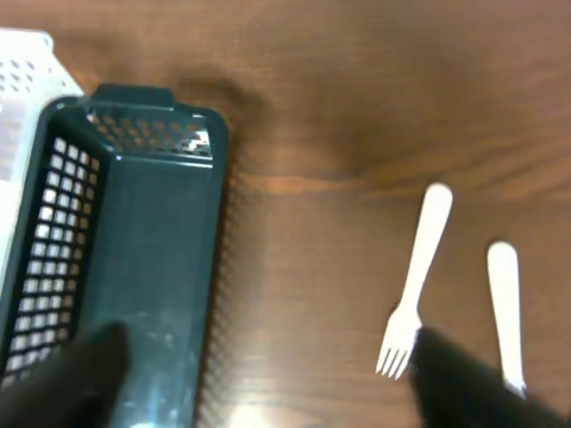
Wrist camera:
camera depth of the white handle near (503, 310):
12.3 inches
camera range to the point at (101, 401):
3.3 inches
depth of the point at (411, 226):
12.7 inches
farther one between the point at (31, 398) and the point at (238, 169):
the point at (238, 169)
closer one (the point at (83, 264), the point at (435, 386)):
the point at (435, 386)
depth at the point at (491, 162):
13.1 inches
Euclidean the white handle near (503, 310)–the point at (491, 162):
4.8 inches
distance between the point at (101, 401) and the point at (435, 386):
2.9 inches
